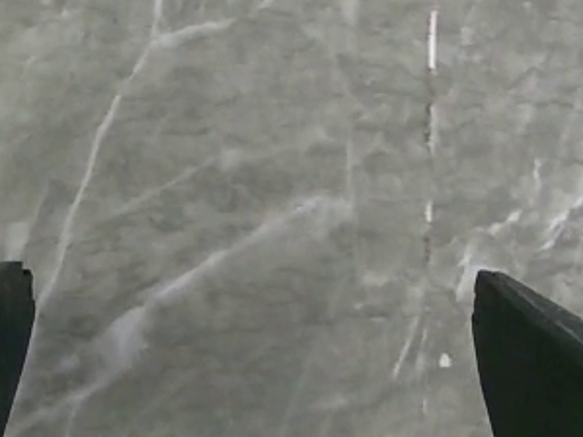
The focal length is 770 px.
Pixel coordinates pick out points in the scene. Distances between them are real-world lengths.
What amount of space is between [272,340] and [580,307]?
0.464 feet

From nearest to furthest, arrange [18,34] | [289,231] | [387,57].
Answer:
[18,34]
[289,231]
[387,57]

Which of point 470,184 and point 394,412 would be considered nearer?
point 394,412

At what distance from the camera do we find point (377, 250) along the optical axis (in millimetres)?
278

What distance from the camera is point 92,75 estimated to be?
23.7cm

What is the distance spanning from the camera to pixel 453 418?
28.8 cm

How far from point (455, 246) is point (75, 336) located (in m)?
0.14

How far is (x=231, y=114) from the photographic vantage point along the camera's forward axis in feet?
0.84

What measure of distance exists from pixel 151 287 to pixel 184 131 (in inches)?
2.03

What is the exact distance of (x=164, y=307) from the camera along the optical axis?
0.796 ft

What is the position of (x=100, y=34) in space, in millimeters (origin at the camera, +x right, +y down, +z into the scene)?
(-60, -58, 239)

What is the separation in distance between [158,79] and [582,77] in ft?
0.62

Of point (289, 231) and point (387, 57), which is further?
point (387, 57)

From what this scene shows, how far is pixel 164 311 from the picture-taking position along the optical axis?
24.2cm

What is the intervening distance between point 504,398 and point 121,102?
0.16m

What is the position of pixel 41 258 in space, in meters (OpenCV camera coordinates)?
(-0.074, 0.012, 0.227)

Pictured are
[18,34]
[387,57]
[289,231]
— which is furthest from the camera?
[387,57]

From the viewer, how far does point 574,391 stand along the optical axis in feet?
0.33

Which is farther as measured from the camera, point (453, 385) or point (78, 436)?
point (453, 385)

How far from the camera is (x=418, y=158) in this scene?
28.9 cm

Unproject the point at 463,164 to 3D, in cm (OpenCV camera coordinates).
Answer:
(6.7, -2.1, 29.8)

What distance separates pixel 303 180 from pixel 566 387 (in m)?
0.17

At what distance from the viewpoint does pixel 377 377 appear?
0.28 m
